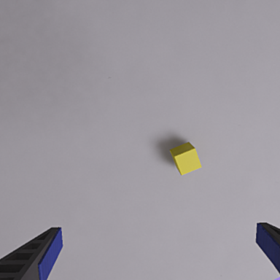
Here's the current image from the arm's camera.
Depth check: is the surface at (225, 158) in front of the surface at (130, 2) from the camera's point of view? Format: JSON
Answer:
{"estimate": false}
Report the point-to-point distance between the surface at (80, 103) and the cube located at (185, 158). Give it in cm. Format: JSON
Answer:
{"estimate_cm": 11.6}
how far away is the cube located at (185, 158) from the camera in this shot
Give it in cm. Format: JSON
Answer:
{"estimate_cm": 25.6}
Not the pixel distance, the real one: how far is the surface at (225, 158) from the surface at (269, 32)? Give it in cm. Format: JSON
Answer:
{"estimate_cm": 13.1}
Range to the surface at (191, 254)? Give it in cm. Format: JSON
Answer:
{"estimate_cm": 31.6}
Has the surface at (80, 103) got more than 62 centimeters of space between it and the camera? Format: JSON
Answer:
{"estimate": false}
